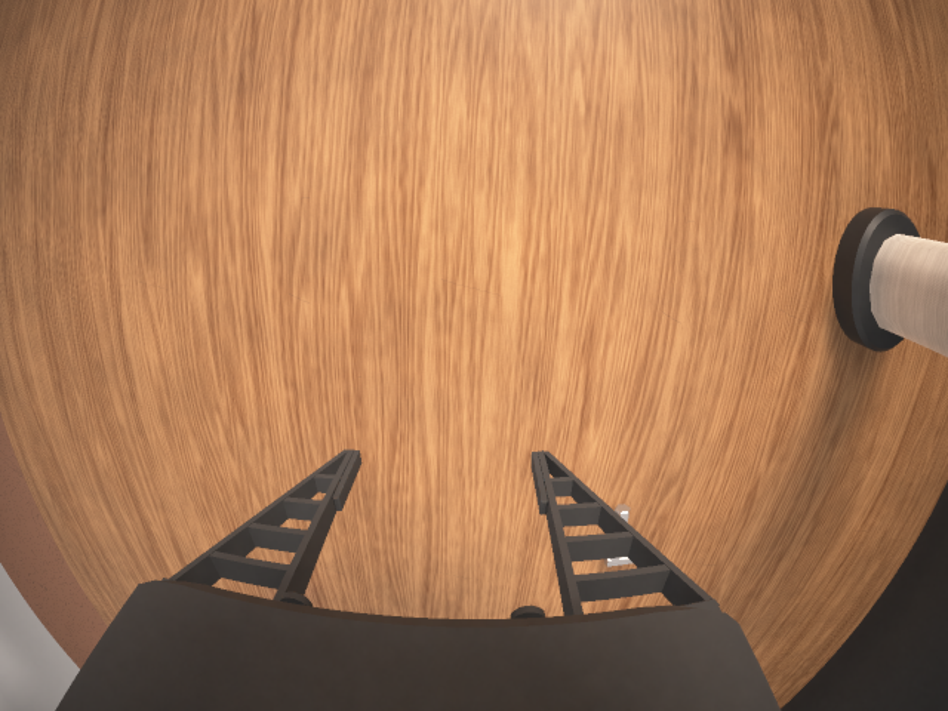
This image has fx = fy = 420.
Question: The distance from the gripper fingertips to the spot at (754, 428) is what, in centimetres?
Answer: 20 cm

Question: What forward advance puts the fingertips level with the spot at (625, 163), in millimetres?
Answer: 90 mm

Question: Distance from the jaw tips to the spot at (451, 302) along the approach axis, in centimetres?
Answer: 9 cm

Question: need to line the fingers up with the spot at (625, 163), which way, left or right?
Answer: Right

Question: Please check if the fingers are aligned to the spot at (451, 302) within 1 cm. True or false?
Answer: False

